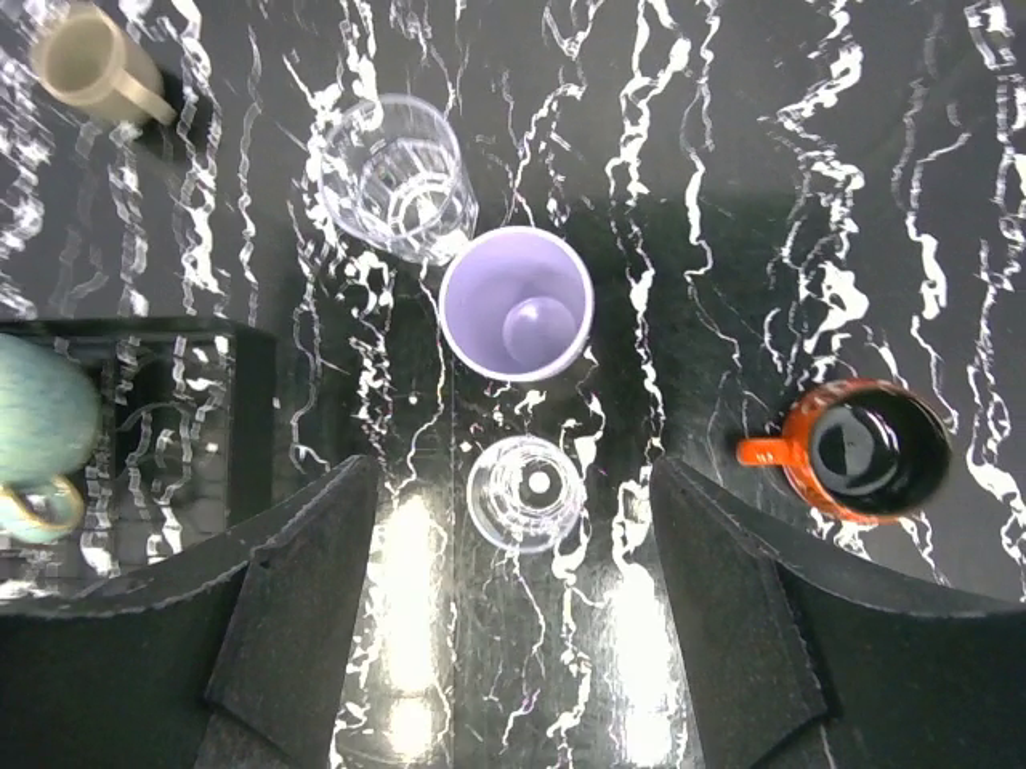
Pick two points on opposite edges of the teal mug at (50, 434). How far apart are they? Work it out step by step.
True size ≈ 12.4 cm
Endpoints: (50, 351), (50, 542)
Size in pixels = 542 - 351 = 191 px
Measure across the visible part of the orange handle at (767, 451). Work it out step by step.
True size ≈ 3.0 cm
Endpoints: (736, 451), (794, 451)
Size in pixels = 794 - 736 = 58 px
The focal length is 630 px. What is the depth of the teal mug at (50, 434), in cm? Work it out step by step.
Distance from the camera = focal length · true size / size in pixels = 630 · 12.4 / 191 = 40.9 cm
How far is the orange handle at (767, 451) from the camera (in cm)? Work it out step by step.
Distance from the camera = focal length · true size / size in pixels = 630 · 3.0 / 58 = 32.6 cm
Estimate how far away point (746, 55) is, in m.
0.410
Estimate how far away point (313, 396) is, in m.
0.442
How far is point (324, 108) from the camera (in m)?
0.454
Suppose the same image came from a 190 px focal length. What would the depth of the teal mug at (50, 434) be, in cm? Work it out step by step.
Distance from the camera = focal length · true size / size in pixels = 190 · 12.4 / 191 = 12.3 cm
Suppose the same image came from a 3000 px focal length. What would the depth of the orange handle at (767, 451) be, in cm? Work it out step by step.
Distance from the camera = focal length · true size / size in pixels = 3000 · 3.0 / 58 = 155.2 cm
